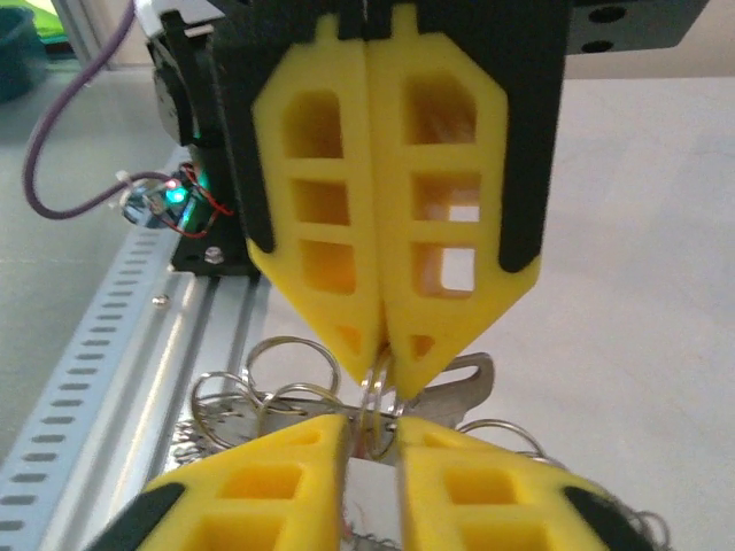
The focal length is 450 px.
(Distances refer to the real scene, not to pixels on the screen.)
d(the spot at 334,171, the spot at 424,78): 0.7 inches
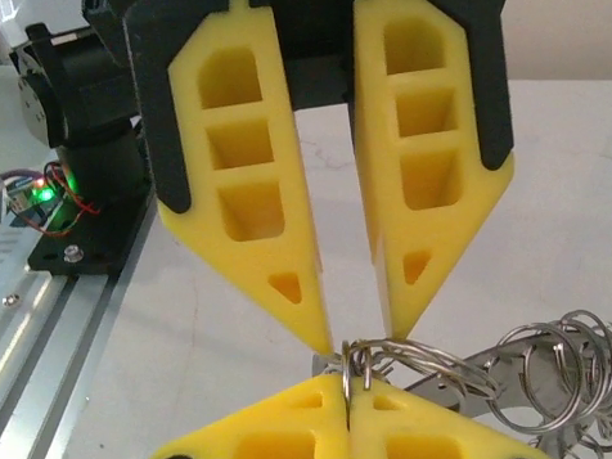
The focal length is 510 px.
d(the spot at 404,261, the spot at 592,50): 29.2 inches
